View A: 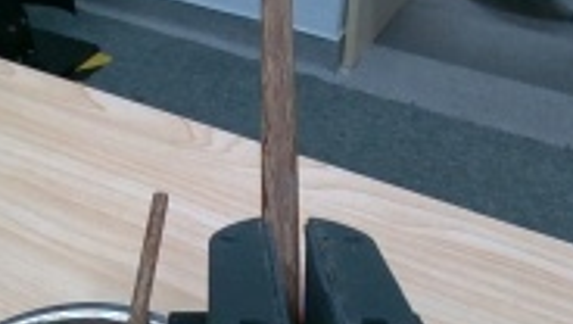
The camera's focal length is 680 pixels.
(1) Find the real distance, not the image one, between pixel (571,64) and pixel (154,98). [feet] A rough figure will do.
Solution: Straight line: 3 ft.
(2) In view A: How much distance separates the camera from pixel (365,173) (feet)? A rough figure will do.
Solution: Roughly 4 ft from the viewpoint.
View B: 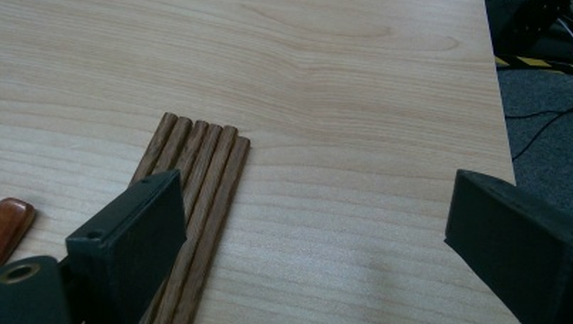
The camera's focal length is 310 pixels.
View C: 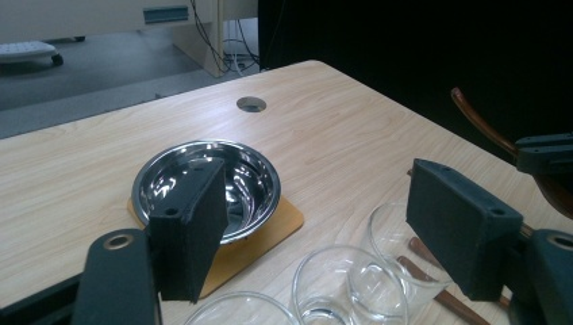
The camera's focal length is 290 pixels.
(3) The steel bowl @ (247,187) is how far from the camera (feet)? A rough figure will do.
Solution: Somewhere near 1 ft.
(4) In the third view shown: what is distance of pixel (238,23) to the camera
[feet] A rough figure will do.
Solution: Maybe 6 ft.
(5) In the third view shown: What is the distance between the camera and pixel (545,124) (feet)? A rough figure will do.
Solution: I'd estimate 3 ft.
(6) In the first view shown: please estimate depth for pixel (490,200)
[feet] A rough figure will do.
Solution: Looks like 4 ft.
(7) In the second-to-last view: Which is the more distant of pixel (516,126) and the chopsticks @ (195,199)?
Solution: Pixel (516,126) is further.
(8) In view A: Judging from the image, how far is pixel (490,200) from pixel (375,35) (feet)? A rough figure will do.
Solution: ~2 ft
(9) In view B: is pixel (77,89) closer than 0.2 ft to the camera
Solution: no
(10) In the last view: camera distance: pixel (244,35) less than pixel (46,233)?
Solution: no
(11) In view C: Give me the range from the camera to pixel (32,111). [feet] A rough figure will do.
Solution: 4 ft or so.
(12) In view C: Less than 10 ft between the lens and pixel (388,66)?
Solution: yes
